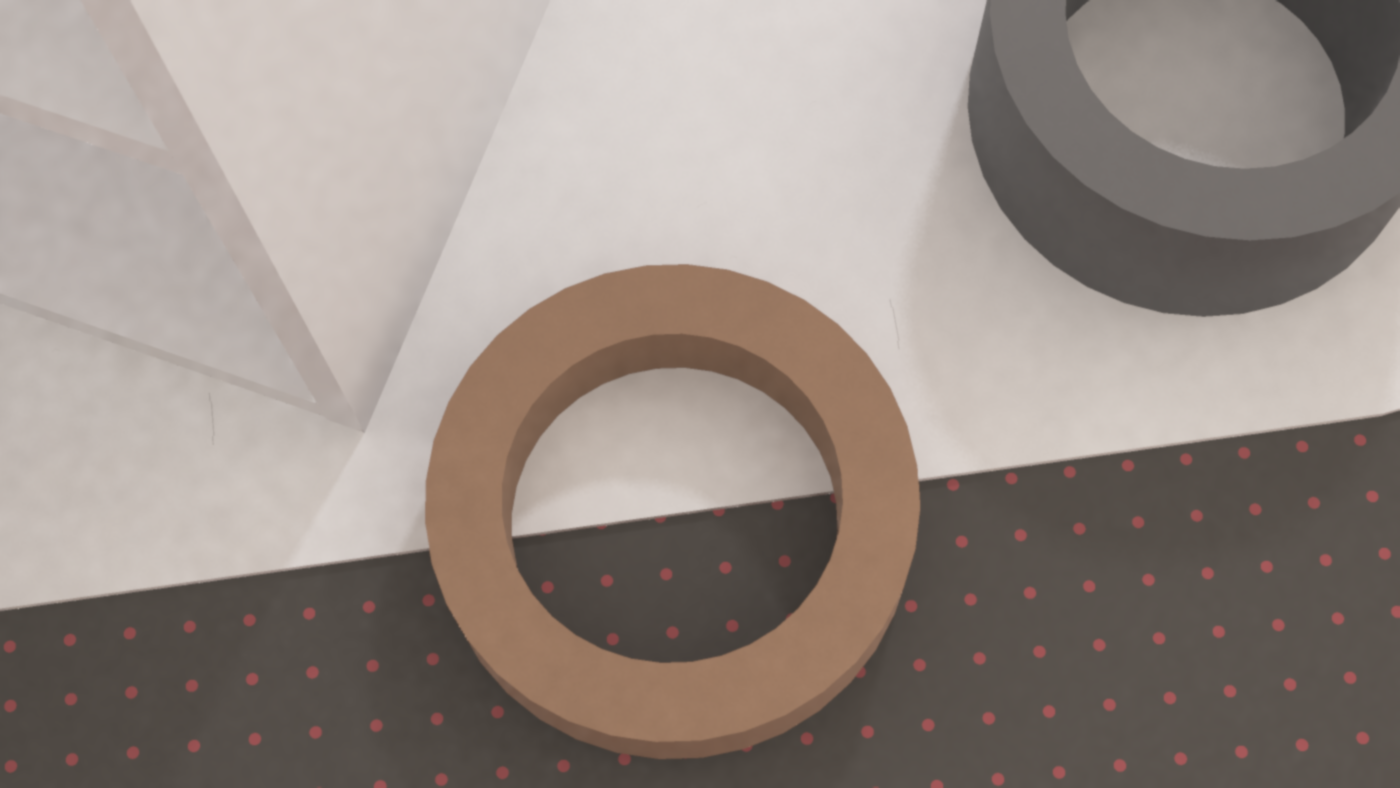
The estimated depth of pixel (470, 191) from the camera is 52.7 centimeters.
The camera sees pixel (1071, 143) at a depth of 47.6 centimeters.
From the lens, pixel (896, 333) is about 51.4 centimeters away.
